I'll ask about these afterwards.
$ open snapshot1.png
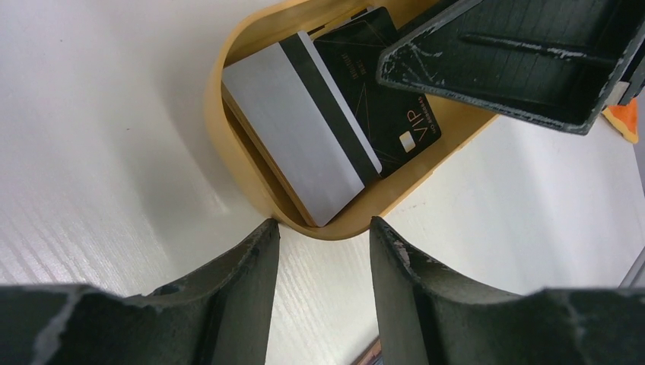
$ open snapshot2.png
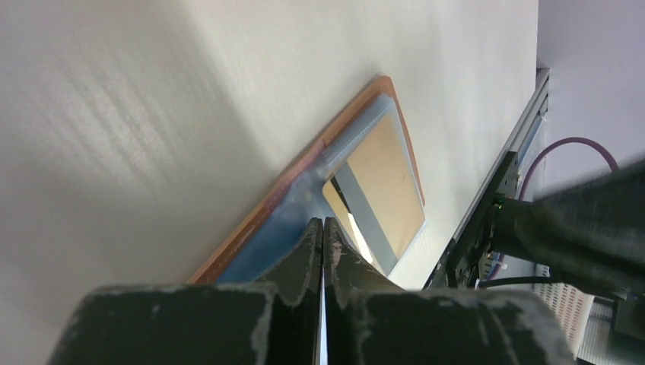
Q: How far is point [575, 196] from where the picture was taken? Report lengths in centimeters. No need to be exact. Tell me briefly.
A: Somewhere near 10 centimeters.
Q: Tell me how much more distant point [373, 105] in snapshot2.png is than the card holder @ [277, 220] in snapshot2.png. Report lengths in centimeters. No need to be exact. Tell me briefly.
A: 3 centimeters behind.
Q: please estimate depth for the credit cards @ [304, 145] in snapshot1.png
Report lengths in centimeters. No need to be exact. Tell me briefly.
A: The depth is 16 centimeters.
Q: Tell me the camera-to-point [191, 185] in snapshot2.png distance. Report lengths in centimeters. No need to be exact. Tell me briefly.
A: About 11 centimeters.
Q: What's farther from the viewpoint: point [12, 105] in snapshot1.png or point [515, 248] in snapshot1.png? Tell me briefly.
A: Point [515, 248] in snapshot1.png is more distant.
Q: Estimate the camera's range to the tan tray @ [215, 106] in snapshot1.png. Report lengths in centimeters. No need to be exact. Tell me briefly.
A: That's 12 centimeters.
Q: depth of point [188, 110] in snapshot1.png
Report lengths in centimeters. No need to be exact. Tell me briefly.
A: Roughly 15 centimeters.
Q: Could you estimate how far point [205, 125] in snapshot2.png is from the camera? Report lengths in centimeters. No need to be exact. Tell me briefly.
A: 11 centimeters or so.
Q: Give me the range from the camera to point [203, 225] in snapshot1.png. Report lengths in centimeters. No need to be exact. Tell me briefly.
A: 16 centimeters.
